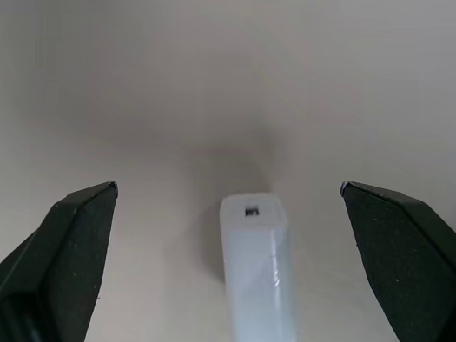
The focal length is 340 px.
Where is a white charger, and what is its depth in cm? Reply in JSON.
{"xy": [258, 272], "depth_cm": 11.3}
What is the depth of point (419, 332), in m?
0.070
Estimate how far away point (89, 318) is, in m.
0.076
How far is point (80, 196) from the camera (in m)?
0.083
